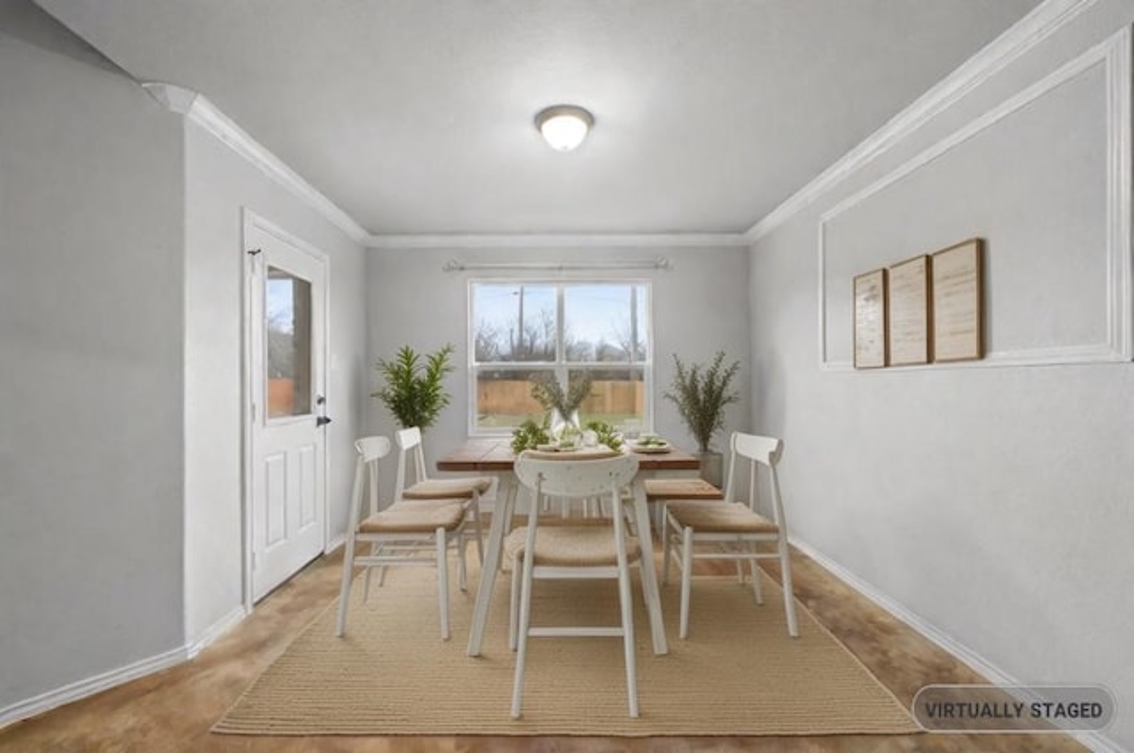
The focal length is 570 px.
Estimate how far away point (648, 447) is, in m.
2.869
